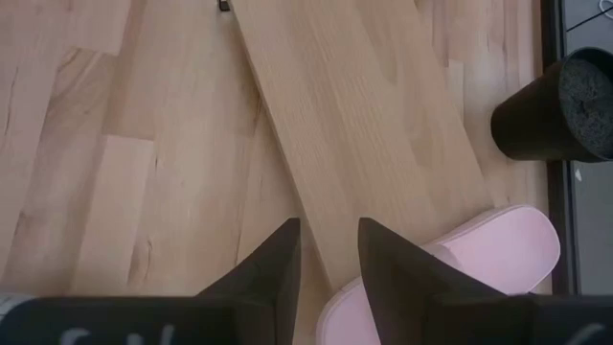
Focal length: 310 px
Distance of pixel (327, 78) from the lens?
around 0.288 metres
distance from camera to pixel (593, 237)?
around 0.399 metres
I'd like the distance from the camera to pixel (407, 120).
around 0.305 metres
